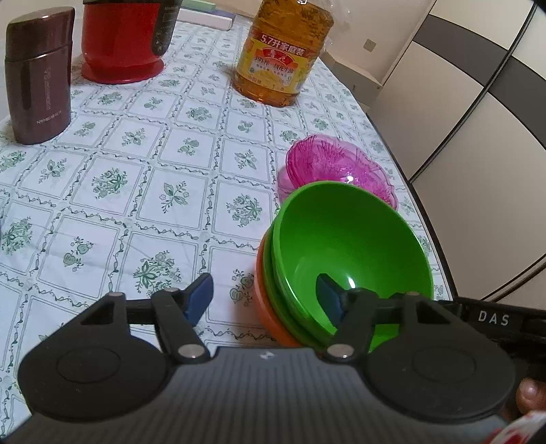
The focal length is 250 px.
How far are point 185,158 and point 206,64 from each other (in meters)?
0.405

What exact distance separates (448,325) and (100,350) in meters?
0.104

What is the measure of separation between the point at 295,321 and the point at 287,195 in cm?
23.3

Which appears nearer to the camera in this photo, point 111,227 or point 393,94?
point 111,227

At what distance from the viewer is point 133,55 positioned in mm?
380

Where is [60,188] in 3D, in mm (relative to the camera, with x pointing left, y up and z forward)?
(247, 34, 233)

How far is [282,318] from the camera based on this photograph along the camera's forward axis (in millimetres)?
156

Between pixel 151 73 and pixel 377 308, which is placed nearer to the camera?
pixel 377 308

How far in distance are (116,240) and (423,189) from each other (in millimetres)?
1591

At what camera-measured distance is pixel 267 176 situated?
373 mm

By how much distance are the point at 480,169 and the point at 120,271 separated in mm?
1478

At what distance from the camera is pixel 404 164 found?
1.516 metres

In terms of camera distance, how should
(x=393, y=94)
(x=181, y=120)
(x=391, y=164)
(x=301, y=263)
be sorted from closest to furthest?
(x=301, y=263), (x=181, y=120), (x=391, y=164), (x=393, y=94)

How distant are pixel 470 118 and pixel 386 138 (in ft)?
2.465

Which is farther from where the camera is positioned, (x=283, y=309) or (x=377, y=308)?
(x=283, y=309)

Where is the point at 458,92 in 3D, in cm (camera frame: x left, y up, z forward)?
(-115.0, 73.5, 106.1)

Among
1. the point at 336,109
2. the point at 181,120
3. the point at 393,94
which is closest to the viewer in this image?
the point at 181,120

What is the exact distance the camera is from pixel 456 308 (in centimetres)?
12.5

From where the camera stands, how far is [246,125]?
0.448m

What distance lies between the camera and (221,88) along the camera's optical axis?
51.5 cm

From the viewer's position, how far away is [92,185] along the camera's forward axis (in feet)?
0.840

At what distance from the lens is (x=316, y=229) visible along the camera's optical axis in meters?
0.225

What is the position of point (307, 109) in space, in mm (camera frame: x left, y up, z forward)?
(-105, 267, 597)
